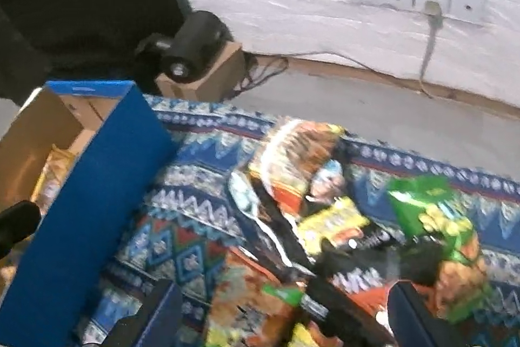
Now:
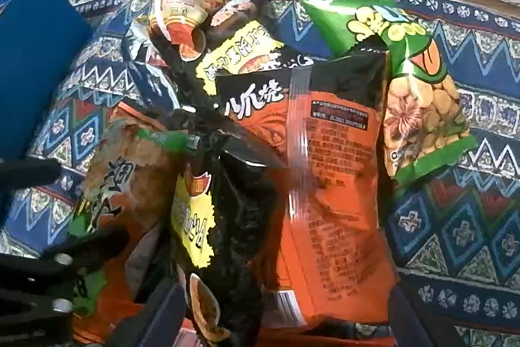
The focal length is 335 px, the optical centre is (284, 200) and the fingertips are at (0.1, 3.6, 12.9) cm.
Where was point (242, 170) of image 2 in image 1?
[367, 343]
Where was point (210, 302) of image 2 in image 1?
out of view
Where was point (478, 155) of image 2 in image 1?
[492, 300]
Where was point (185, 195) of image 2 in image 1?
[313, 345]
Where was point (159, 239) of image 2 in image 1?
out of view
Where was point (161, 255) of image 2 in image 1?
out of view
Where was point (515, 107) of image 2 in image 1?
out of view
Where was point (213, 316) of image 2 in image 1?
out of view
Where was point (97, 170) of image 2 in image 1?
[224, 308]
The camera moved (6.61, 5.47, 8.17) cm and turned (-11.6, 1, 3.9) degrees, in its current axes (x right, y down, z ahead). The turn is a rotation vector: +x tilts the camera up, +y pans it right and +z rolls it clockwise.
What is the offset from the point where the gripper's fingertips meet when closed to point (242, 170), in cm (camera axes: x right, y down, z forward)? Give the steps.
In image 1: (367, 343)
Lens distortion: too large to triangulate
Depth ~ 11.9 cm
Right of the camera = (x - centre x) * depth / focal length = (242 - 284) * 11.9 / 335 = -1.5 cm
Down from the camera = (y - centre y) * depth / focal length = (170 - 200) * 11.9 / 335 = -1.1 cm
Offset = (right, down, depth) - fingertips = (-1.5, -1.1, 11.9) - (0.1, 3.6, 12.9) = (-1.6, -4.7, -1.0) cm
Is that point where the fingertips would close? no
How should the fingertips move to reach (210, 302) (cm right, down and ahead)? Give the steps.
In image 1: out of view, so can't triangulate
Depth ~ 12.5 cm
Right of the camera ~ -2.9 cm
Down from the camera ~ 4.0 cm
Offset = (right, down, depth) - fingertips = (-2.9, 4.0, 12.5) - (0.1, 3.6, 12.9) = (-3.0, 0.4, -0.4) cm
Is that point where the fingertips would close? maybe
